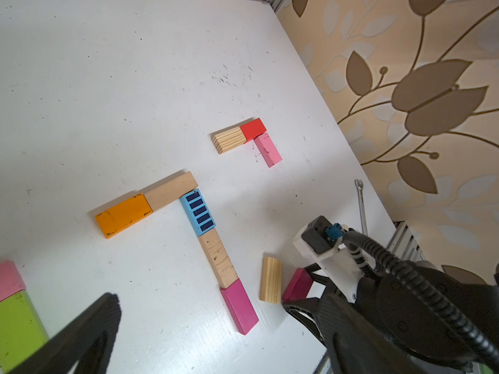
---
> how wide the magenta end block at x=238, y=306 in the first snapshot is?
3.0 cm.
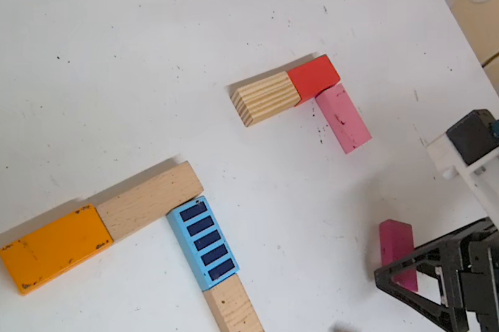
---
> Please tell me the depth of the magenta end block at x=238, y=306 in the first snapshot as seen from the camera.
27.9 cm.
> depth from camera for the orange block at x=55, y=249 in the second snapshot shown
24.7 cm.
